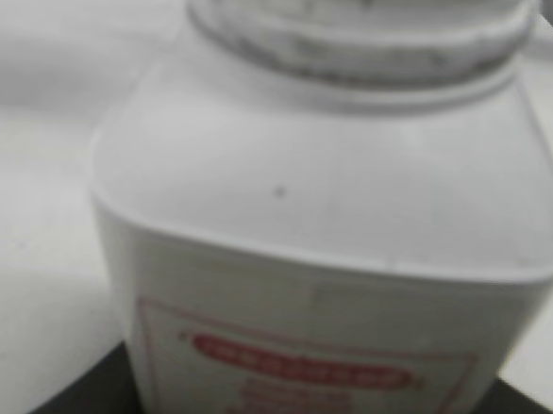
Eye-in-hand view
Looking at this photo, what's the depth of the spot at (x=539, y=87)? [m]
approximately 0.295 m
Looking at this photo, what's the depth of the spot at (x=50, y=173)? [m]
approximately 0.184 m
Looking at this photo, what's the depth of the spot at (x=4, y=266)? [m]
approximately 0.150 m
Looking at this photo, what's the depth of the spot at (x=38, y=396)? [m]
approximately 0.121 m
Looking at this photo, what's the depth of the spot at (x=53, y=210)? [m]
approximately 0.170 m
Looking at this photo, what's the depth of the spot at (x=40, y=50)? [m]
approximately 0.257 m
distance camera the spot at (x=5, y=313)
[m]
approximately 0.137 m
